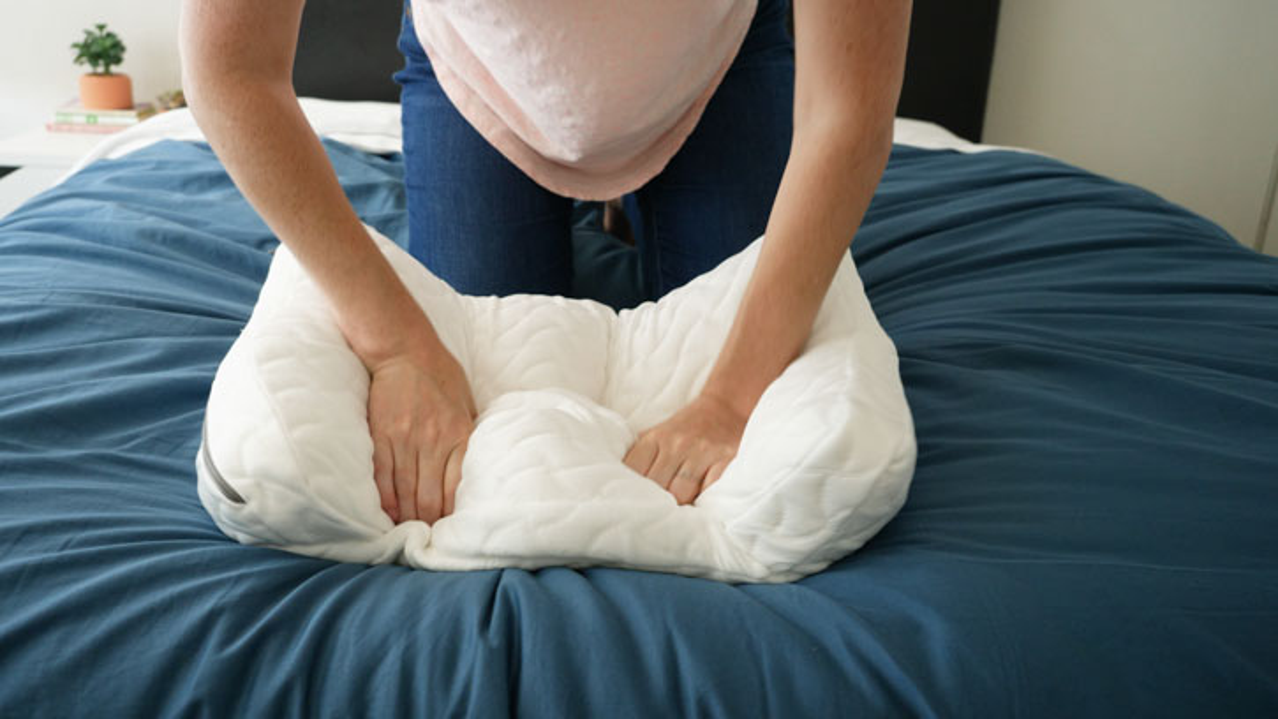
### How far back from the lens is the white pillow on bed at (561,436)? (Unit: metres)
1.14 meters.

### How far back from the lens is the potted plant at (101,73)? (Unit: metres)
3.05 meters.

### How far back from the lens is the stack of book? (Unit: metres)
2.96 meters.

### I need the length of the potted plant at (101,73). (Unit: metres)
0.16 meters.

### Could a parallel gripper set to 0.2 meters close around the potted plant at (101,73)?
Yes.

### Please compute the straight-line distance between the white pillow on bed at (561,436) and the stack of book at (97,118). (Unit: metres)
2.15 meters.

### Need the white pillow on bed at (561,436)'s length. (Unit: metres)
0.52 meters.

